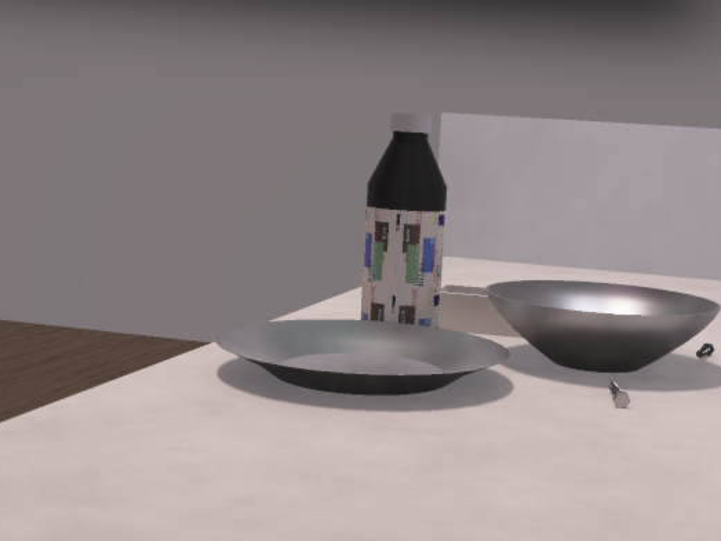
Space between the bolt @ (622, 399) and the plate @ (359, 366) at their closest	2.6 in
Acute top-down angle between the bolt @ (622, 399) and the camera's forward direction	4 deg
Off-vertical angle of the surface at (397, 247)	0 deg
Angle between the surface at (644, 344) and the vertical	47 deg
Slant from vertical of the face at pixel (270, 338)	65 deg
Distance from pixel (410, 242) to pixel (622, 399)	8.6 in
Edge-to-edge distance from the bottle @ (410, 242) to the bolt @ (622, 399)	6.5 in
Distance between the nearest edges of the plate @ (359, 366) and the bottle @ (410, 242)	0.2 in
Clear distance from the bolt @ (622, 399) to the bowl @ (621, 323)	1.4 in
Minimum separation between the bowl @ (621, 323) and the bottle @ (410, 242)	1.4 in
